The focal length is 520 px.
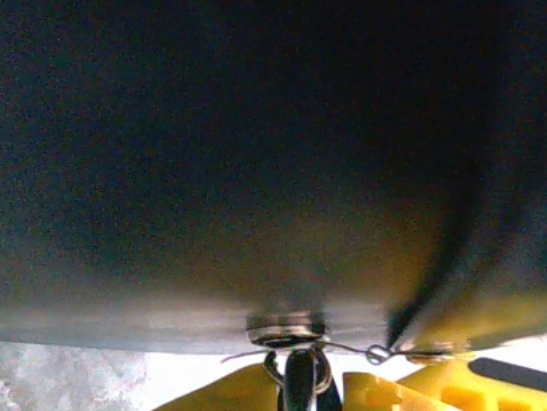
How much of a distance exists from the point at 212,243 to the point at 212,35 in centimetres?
2.6

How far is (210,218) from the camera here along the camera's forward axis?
0.179 feet

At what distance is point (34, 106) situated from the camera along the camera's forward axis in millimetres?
43

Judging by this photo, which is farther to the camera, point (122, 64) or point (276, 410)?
point (276, 410)

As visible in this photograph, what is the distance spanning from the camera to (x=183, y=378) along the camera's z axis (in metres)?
0.206

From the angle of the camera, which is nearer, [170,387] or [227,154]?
[227,154]

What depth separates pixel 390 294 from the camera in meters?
0.072

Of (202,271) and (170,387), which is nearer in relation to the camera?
(202,271)

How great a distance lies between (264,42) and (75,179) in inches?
0.89

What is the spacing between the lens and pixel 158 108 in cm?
4.4

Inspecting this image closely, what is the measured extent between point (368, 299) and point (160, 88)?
0.146 ft

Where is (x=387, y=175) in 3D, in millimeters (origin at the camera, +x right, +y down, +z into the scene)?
(11, -3, 50)

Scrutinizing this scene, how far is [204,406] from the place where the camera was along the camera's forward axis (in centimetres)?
7.6

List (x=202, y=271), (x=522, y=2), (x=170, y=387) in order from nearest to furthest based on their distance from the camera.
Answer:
(x=522, y=2), (x=202, y=271), (x=170, y=387)

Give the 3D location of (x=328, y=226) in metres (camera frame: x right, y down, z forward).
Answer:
(0.006, 0.002, 0.057)

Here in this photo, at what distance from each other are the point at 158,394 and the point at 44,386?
6.7 cm

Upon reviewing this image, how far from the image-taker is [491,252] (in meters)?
0.062

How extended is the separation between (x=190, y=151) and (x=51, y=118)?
12 mm

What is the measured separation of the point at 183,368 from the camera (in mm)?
206

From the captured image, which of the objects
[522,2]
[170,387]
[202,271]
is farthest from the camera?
[170,387]

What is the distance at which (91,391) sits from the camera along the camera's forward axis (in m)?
0.138

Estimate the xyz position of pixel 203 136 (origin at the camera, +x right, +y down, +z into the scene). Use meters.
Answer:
(-0.006, -0.006, 0.046)
